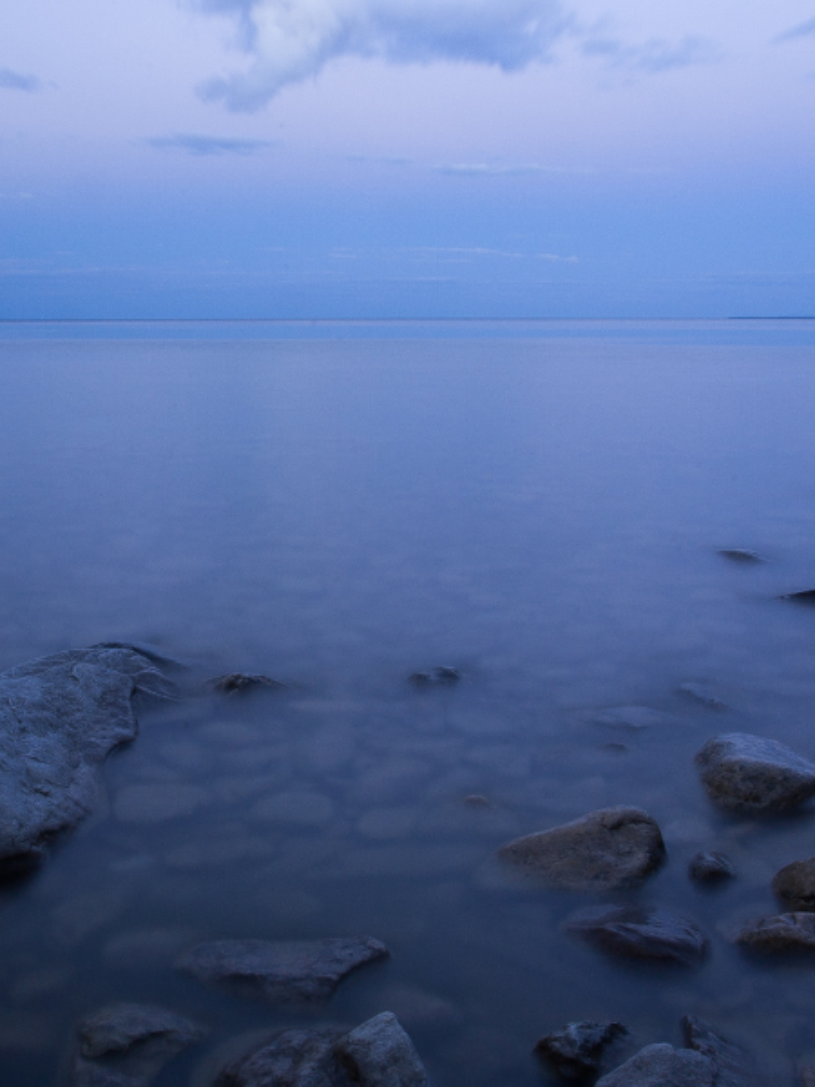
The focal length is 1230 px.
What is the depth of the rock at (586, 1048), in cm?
329.9
